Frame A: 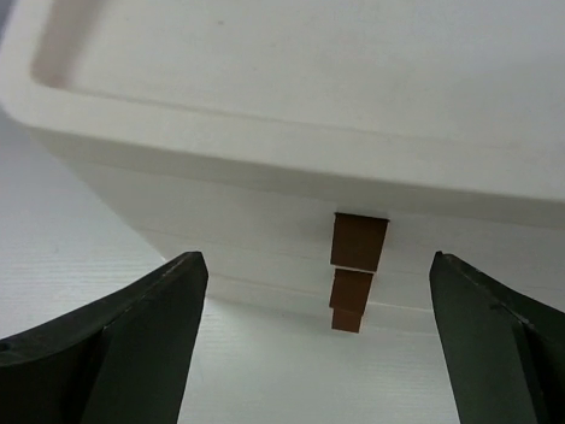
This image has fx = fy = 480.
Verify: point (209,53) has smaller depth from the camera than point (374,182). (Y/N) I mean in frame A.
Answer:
N
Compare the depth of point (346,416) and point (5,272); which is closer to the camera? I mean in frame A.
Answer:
Point (346,416)
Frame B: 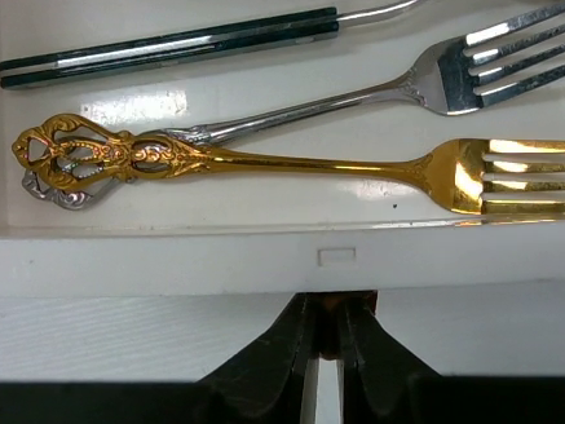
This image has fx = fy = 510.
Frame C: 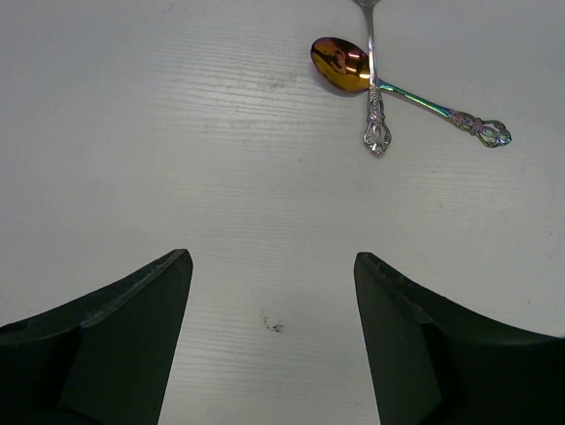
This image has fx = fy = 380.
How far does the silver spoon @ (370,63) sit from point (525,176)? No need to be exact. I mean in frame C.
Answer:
15 cm
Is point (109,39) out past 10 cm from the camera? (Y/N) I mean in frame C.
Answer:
Y
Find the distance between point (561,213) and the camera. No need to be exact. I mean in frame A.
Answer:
15 cm
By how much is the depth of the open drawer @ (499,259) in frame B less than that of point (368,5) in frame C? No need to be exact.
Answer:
17 cm
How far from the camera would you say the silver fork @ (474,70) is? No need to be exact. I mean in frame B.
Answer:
17 cm
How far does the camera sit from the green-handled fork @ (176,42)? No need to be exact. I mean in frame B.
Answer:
17 cm
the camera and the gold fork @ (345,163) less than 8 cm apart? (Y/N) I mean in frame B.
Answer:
N
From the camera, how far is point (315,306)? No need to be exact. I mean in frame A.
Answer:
35 cm
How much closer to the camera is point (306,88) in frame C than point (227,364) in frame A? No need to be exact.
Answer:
8 cm
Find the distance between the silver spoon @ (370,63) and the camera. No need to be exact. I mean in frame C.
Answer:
28 cm
